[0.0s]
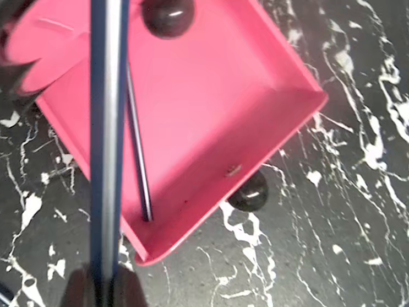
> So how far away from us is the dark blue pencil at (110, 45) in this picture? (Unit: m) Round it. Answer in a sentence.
The distance from the camera to the dark blue pencil at (110, 45) is 0.06m.
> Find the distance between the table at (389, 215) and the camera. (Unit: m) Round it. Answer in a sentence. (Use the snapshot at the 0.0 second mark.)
Along the camera's viewing axis, the table at (389, 215) is 0.35m out.
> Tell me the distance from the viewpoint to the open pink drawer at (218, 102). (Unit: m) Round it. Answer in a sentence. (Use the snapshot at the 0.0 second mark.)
Seen from the camera, the open pink drawer at (218, 102) lies at a depth of 0.30m.
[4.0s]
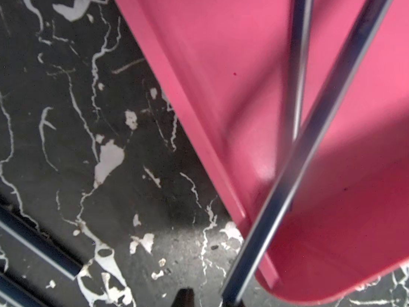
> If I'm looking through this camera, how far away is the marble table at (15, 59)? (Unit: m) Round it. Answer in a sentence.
From the viewpoint of this photo, the marble table at (15, 59) is 0.11m away.
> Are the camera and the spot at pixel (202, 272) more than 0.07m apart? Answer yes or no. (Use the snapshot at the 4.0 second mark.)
yes
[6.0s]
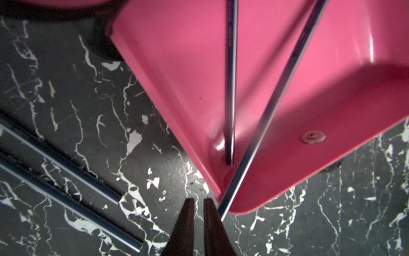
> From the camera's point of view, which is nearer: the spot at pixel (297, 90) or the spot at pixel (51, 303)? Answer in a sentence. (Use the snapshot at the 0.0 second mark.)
In the depth comparison of the spot at pixel (297, 90) and the spot at pixel (51, 303), the closer one is the spot at pixel (51, 303).
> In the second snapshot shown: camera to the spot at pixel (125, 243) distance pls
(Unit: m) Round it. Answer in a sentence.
The image puts the spot at pixel (125, 243) at a depth of 0.13m.
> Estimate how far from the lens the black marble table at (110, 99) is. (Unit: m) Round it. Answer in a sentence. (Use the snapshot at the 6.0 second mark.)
Looking through the camera, the black marble table at (110, 99) is about 0.12m away.
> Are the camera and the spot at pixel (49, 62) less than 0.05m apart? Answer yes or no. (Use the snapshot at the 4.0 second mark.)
no
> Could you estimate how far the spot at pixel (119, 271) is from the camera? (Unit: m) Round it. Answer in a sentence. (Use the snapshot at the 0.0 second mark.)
From the lens, the spot at pixel (119, 271) is about 0.09m away.
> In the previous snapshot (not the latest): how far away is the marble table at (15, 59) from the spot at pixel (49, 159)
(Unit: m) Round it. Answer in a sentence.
The marble table at (15, 59) lies at a distance from the spot at pixel (49, 159) of about 0.04m.
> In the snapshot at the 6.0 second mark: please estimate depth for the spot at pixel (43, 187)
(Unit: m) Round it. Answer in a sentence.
The spot at pixel (43, 187) is at a depth of 0.13m.
